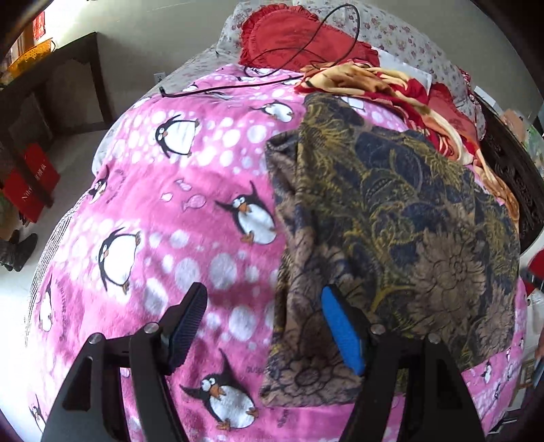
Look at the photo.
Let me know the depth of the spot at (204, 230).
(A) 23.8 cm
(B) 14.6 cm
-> (B) 14.6 cm
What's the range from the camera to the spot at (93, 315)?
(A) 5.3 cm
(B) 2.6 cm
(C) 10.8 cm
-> (C) 10.8 cm
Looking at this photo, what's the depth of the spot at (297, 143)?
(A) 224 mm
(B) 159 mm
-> (B) 159 mm
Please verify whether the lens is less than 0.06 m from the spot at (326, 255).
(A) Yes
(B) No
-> (B) No
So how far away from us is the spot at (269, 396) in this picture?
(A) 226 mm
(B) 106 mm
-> (B) 106 mm
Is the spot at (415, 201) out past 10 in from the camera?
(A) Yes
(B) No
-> (B) No
